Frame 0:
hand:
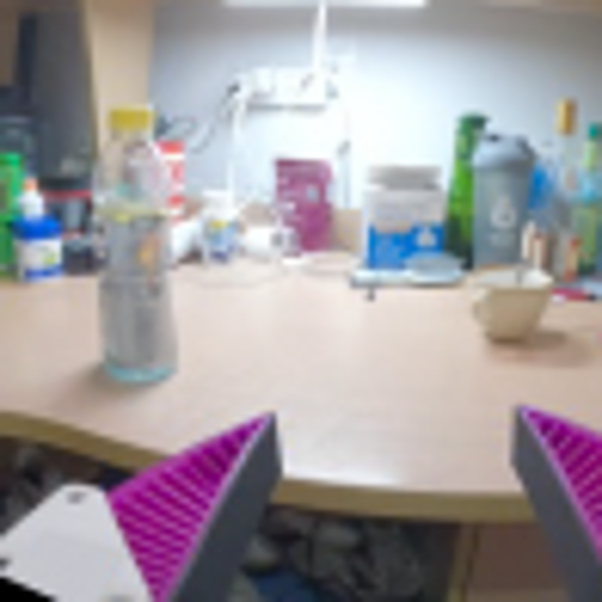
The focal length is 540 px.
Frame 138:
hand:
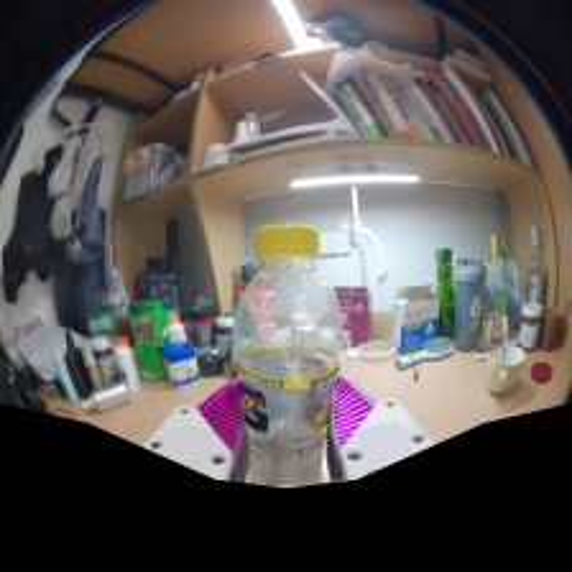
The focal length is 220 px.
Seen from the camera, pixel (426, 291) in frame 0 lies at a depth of seven hundred fifty-five millimetres.
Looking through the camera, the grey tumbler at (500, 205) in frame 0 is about seven hundred twenty-three millimetres away.
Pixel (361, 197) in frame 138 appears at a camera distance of seven hundred thirteen millimetres.
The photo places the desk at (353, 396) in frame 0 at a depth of four hundred fifty-three millimetres.
